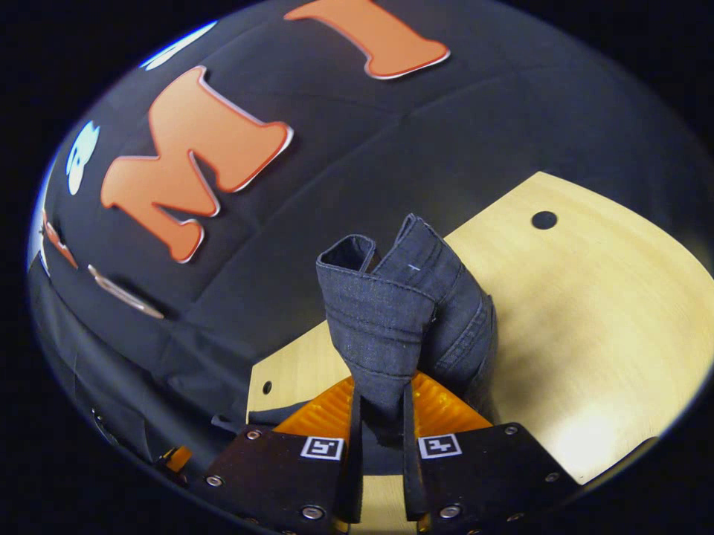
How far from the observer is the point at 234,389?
0.878 metres

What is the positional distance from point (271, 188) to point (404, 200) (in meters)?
0.244

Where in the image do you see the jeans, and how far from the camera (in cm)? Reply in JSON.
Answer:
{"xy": [393, 312], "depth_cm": 10.1}

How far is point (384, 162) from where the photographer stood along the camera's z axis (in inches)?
14.39

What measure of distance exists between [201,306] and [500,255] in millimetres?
724

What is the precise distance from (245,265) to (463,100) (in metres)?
0.559

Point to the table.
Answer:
(598,298)

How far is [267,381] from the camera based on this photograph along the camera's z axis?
26.45 inches

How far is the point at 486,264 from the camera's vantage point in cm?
40.6

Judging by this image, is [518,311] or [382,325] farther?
[518,311]

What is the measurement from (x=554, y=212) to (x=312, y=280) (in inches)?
21.78

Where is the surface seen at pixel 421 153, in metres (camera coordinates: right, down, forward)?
(0.108, -0.227, 0.362)

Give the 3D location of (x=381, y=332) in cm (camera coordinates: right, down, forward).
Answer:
(1.1, 3.3, 10.4)

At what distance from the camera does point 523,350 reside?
0.840 feet

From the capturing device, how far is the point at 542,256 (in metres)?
0.320

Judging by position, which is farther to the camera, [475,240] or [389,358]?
[475,240]

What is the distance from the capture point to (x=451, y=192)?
431 mm

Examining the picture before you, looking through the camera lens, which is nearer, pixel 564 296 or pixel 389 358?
pixel 389 358

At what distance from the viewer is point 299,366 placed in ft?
1.993
